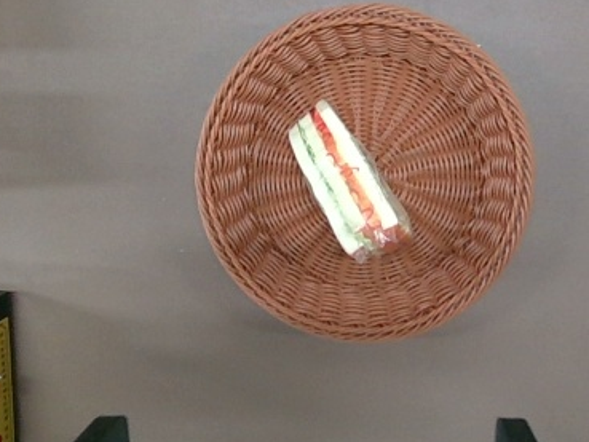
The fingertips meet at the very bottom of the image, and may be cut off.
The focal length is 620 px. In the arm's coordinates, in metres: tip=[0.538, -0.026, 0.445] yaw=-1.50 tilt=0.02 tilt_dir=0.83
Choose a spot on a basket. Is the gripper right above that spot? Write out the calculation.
Basket: at (442, 176)
Where the gripper would land: (351, 235)
Gap right in the image: about 0.082 m
Gap up in the image: about 0.037 m
Image right, in the arm's axes = (cos(yaw), sin(yaw)) = (cos(-1.50), sin(-1.50)) = (0.071, -0.997)
Image up, in the arm's axes = (-sin(yaw), cos(yaw)) = (0.997, 0.071)
Move = gap right * image right + gap up * image up = 0.082 * (0.071, -0.997) + 0.037 * (0.997, 0.071) = (0.043, -0.079) m
Goal = tip + move = (0.538, -0.026) + (0.043, -0.079) = (0.581, -0.105) m
Distance to move = sqrt(0.043^2 + (-0.079)^2) = 0.090 m
Lined up (within 0.02 m)? 0.090 >= 0.02, so no
